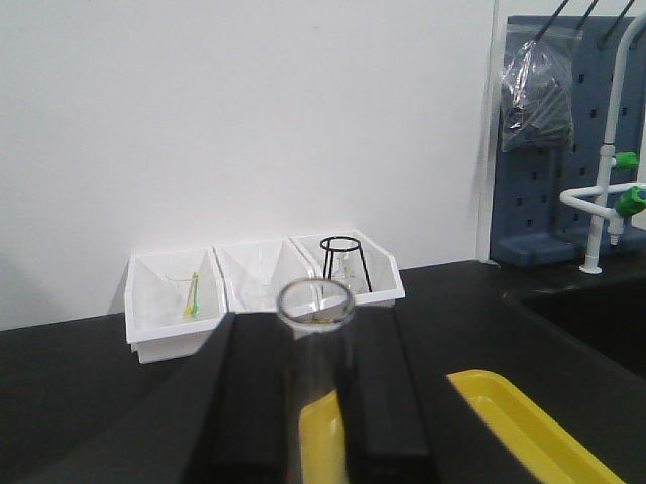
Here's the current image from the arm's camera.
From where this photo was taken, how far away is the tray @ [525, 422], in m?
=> About 0.625 m
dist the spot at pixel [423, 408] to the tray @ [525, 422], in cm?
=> About 63.6 cm
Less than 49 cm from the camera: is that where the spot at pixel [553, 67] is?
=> No
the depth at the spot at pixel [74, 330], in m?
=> About 0.905 m
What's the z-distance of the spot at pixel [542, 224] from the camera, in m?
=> About 1.194 m
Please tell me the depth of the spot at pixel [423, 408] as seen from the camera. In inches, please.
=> About 3.2 in
